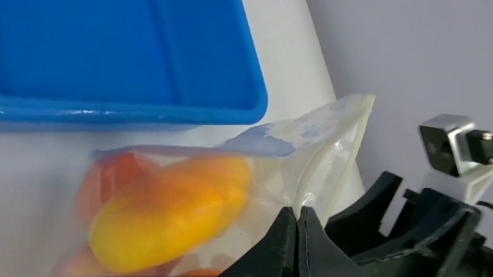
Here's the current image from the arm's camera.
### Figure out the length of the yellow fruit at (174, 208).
Approx. 12.1 cm.

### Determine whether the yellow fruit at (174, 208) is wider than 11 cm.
No.

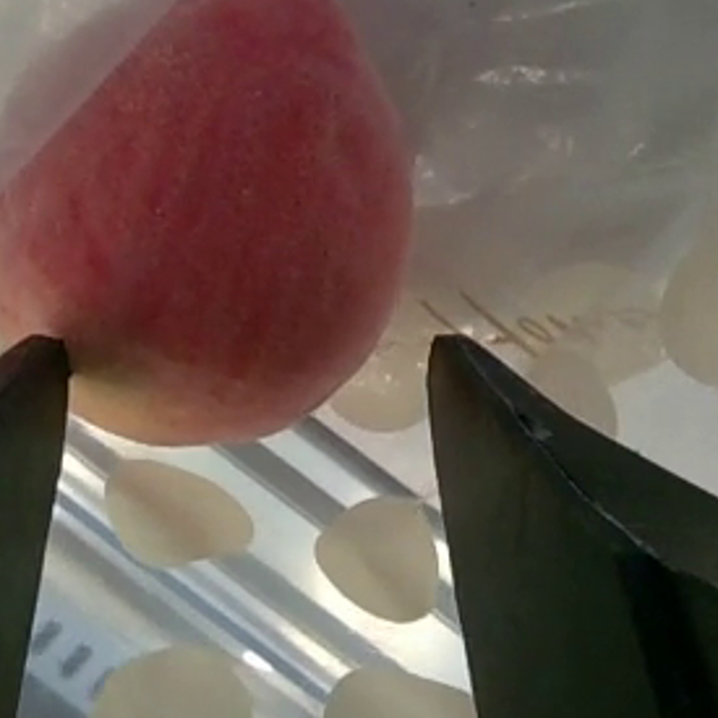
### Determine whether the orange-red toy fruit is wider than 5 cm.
Yes.

